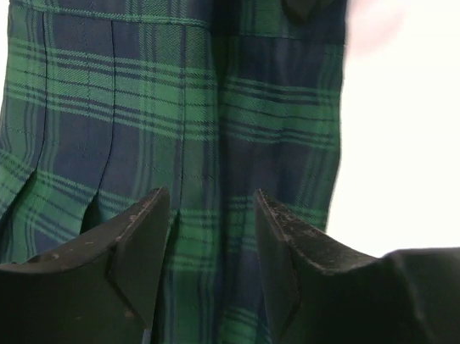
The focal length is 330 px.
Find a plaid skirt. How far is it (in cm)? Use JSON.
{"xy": [161, 69], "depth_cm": 18.4}
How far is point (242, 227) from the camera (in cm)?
21.6
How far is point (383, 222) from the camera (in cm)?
22.0
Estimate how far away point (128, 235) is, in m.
0.09
